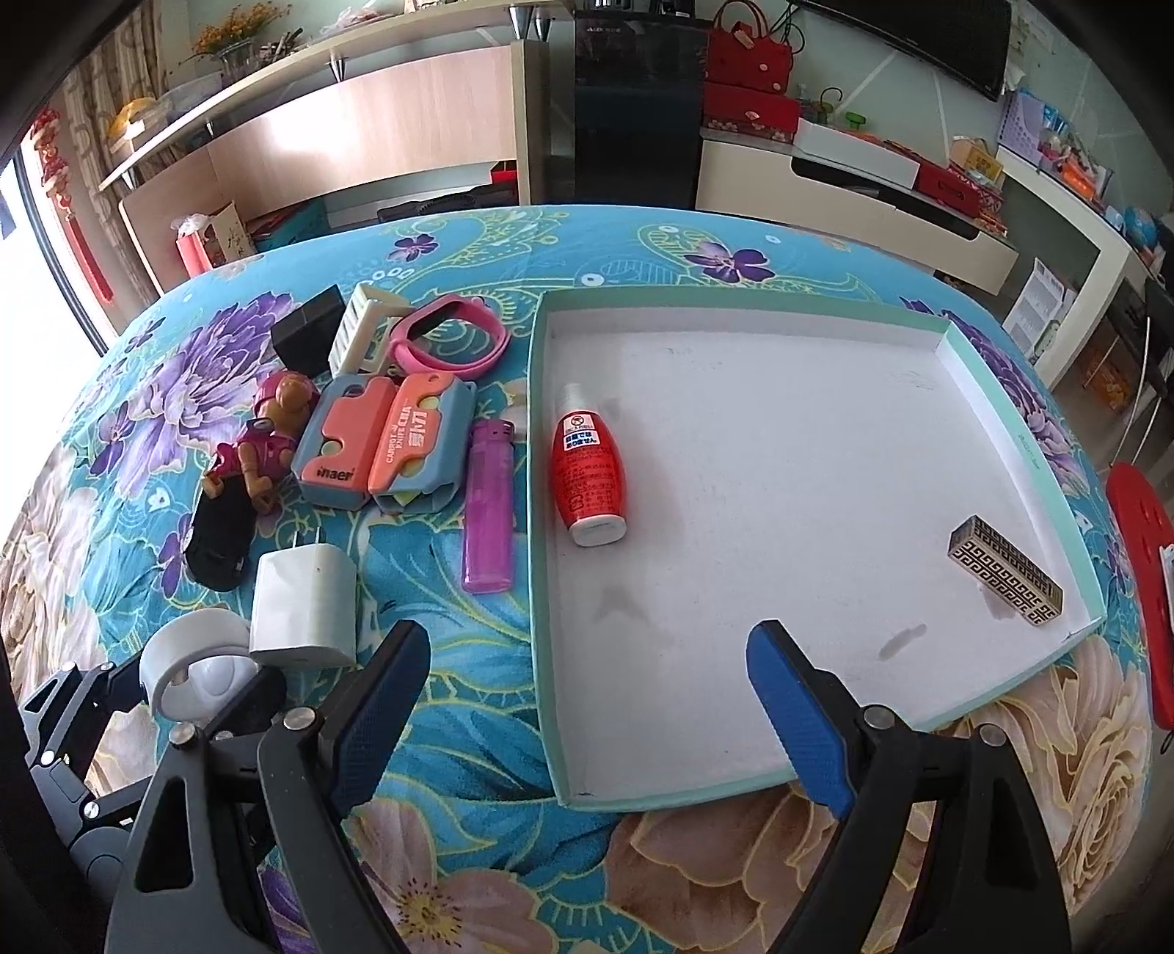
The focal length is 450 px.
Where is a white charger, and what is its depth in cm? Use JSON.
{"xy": [305, 608], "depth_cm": 13.4}
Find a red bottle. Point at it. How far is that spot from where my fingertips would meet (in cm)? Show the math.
Where the fingertips would meet: at (588, 628), depth ~ 12.9 cm
Red bottle: at (585, 470), depth ~ 16.7 cm
Forward = object depth - fingertip depth = 16.7 - 12.9 = 3.8 cm
Right of the fingertips ~ -0.1 cm
Down from the fingertips ~ -4.9 cm
Distance = sqrt(forward**2 + right**2 + down**2) = sqrt(3.8**2 + (-0.1)**2 + (-4.9)**2) = 6.2 cm
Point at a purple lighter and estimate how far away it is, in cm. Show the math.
Location: (487, 507)
Opposite edges: (464, 505), (513, 506)
Apparent size = sqrt((513 - 464)**2 + (506 - 505)**2) = 49 px
True size ~ 2.0 cm
Distance from the camera = focal length * true size / apparent size = 450 * 2.0 / 49 = 18.4 cm
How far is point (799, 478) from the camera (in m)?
0.187
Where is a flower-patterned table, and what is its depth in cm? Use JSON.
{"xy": [660, 249], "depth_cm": 29.0}
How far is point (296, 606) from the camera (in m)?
0.134
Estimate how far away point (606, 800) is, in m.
0.123
